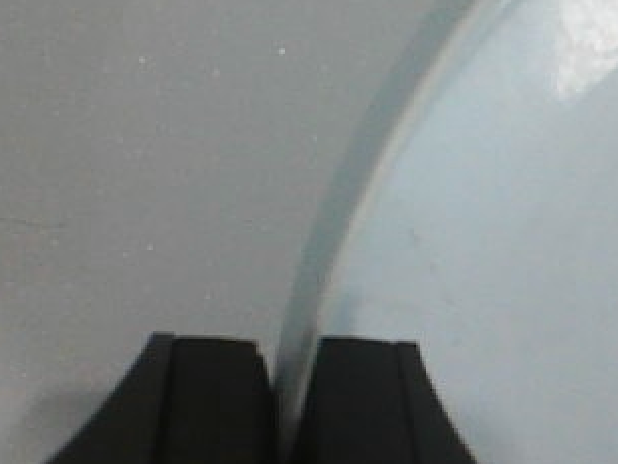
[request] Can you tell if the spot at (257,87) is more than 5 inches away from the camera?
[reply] Yes
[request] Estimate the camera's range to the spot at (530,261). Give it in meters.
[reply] Roughly 0.140 meters
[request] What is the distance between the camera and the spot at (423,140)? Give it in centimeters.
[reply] Roughly 12.9 centimeters
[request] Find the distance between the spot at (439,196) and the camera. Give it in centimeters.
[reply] Roughly 13.2 centimeters
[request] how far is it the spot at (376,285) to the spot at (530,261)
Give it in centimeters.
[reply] Roughly 2.4 centimeters
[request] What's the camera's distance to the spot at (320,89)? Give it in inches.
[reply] Roughly 7.5 inches
